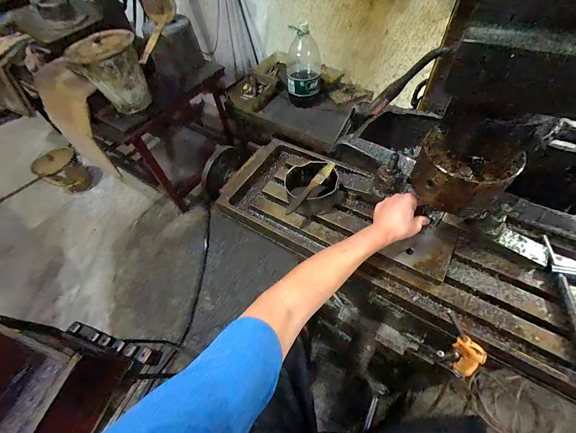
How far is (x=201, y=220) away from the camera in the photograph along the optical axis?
1.713 m

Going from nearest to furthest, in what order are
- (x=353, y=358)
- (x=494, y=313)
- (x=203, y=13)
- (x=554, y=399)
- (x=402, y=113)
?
(x=494, y=313)
(x=353, y=358)
(x=402, y=113)
(x=554, y=399)
(x=203, y=13)

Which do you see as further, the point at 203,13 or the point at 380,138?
the point at 203,13

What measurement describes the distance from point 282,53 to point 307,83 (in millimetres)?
584

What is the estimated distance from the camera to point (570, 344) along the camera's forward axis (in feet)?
1.298

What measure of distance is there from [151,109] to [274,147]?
1.004 m

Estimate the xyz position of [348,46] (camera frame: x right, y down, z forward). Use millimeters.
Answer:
(343, -952, 1522)

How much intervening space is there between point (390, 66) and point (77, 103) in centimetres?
165.0

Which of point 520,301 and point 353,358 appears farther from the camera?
point 353,358

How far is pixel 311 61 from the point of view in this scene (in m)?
1.405

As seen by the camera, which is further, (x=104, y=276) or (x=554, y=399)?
(x=104, y=276)

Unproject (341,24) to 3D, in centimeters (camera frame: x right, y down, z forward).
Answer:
(29.2, -103.7, 146.5)

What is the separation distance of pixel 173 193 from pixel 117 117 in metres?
0.623

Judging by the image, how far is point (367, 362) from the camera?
1.906 ft

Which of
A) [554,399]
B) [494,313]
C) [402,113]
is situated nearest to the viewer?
[494,313]

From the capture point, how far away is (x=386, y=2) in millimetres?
1293

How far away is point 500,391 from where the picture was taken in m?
1.037

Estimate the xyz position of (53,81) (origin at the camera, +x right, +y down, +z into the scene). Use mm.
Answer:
(-1068, -614, 1232)

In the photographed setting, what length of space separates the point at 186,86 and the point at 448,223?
1457 mm

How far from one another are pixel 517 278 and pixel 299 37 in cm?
122.5

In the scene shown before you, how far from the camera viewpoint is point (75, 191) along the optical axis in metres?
1.885

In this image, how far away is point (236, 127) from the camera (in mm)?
1833

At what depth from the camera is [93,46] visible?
0.973 meters
